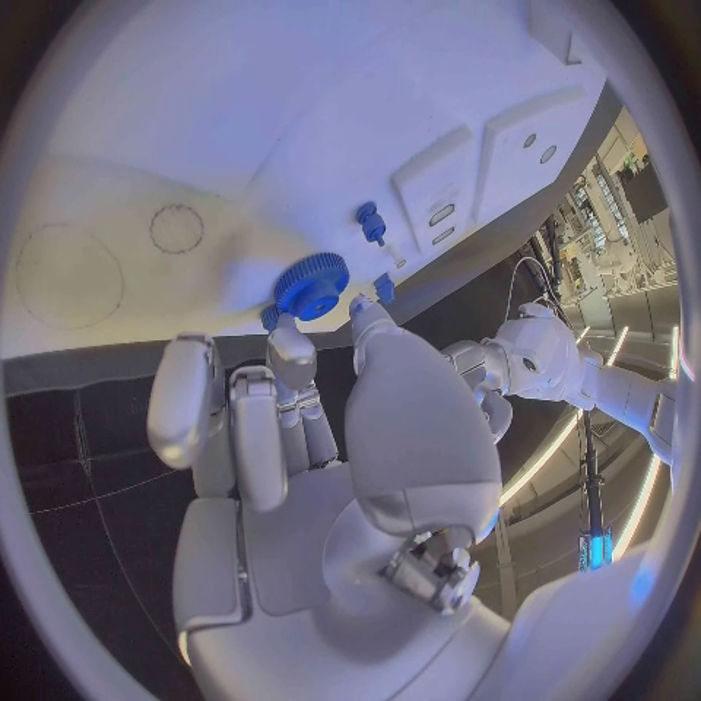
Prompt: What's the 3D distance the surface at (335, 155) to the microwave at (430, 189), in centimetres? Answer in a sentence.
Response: I can't tell, because I don't see any microwave.

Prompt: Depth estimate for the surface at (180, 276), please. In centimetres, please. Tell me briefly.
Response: 8.0 centimeters.

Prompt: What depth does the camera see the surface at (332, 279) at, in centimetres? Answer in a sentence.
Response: The depth is 14.3 centimeters.

